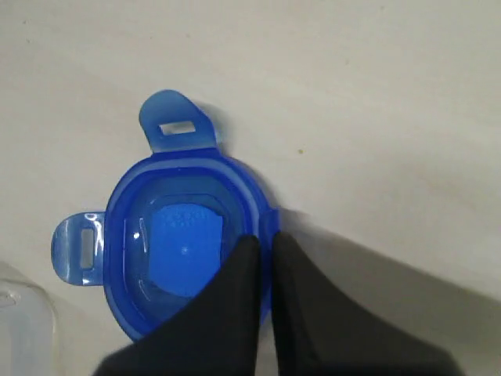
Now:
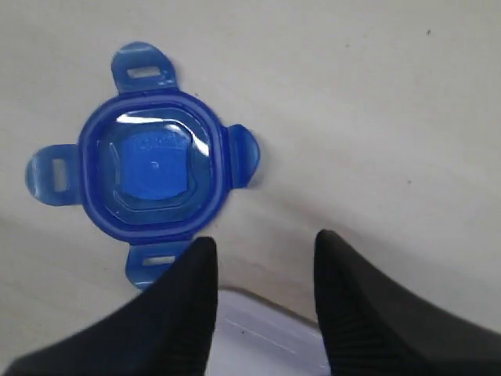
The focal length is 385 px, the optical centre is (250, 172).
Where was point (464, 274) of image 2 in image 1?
out of view
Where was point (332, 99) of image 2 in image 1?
out of view
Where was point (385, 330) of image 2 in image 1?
on the gripper
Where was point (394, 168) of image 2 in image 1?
out of view
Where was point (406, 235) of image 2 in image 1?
out of view
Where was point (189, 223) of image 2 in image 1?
hidden
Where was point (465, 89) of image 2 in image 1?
out of view
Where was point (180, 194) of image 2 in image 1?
hidden
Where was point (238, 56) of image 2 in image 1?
[357, 97]
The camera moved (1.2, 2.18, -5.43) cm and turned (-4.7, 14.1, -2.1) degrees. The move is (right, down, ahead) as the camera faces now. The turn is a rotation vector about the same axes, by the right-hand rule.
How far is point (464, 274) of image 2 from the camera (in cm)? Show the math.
Same point in image 1: out of view, so can't triangulate
Depth: about 18.8 cm
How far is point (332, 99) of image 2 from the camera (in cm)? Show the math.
Same point in image 1: out of view, so can't triangulate
Depth: about 20.1 cm
